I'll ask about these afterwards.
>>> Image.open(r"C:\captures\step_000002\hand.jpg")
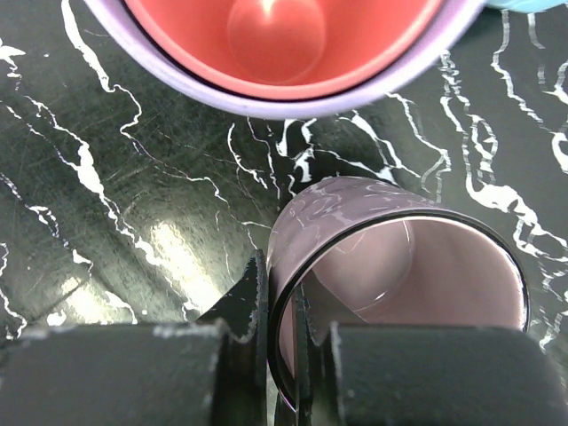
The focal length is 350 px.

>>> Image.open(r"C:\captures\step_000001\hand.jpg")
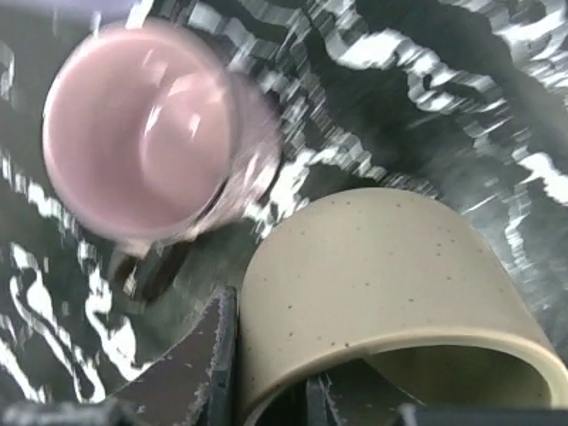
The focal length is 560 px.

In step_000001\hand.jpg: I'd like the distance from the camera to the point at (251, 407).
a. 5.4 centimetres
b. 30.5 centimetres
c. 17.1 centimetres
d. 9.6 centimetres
d. 9.6 centimetres

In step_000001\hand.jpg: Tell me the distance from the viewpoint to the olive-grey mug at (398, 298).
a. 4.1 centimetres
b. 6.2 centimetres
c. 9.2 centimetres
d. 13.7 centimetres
c. 9.2 centimetres

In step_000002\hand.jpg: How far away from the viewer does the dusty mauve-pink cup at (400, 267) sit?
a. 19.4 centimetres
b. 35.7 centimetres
a. 19.4 centimetres

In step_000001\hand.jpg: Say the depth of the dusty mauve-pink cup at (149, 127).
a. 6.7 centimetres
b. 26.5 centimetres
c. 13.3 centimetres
b. 26.5 centimetres

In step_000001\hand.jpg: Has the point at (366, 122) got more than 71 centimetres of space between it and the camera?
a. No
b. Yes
a. No

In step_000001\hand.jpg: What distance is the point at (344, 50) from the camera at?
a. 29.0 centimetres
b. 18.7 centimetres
a. 29.0 centimetres

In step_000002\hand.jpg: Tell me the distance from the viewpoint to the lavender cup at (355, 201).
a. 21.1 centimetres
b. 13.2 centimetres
b. 13.2 centimetres

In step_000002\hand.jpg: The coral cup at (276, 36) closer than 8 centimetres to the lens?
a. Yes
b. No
b. No

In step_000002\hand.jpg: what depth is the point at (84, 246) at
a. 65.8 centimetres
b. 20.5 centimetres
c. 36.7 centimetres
b. 20.5 centimetres

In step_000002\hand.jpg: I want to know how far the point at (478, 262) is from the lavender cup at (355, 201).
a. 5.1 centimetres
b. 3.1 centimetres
a. 5.1 centimetres

